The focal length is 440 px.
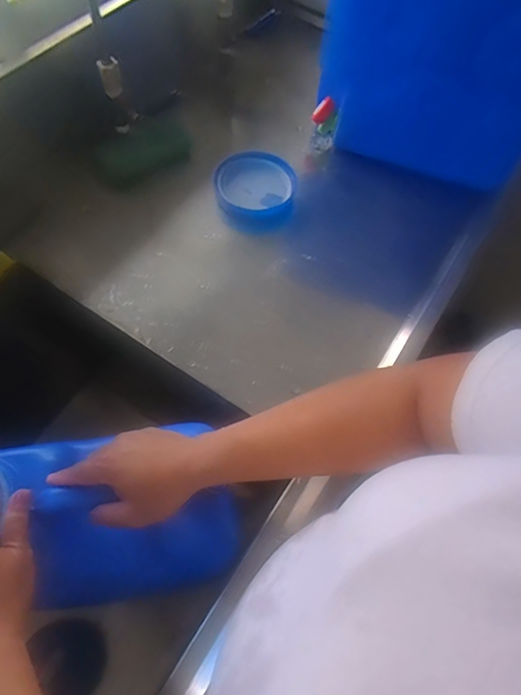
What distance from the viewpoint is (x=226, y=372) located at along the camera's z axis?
544 mm

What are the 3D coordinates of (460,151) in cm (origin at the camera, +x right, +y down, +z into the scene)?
(38.5, -37.8, 86.2)

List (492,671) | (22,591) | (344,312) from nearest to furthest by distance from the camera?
(492,671) < (22,591) < (344,312)

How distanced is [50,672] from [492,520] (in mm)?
772

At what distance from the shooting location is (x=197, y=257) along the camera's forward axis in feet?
2.030

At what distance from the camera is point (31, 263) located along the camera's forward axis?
857 mm

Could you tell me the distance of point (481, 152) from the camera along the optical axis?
858 mm

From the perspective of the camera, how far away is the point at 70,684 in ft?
2.207

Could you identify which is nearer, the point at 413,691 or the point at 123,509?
the point at 413,691

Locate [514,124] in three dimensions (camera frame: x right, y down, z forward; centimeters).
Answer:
(44.6, -39.2, 78.8)

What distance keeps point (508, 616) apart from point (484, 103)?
821mm

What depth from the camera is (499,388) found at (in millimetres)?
289

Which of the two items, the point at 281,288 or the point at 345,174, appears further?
the point at 345,174

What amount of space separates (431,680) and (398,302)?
1.644 feet

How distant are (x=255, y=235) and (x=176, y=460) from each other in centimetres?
38.1

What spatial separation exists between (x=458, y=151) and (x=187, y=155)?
0.526 meters

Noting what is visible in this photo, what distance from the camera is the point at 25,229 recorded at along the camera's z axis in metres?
0.830

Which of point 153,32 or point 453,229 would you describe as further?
point 153,32

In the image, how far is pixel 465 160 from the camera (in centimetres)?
89.3

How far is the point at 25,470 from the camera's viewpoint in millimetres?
446

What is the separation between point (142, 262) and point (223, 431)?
320 mm

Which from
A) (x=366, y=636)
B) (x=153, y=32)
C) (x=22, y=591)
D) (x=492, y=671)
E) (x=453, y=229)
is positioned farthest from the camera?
(x=153, y=32)

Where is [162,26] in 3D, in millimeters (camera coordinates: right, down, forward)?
(-167, -546, 758)
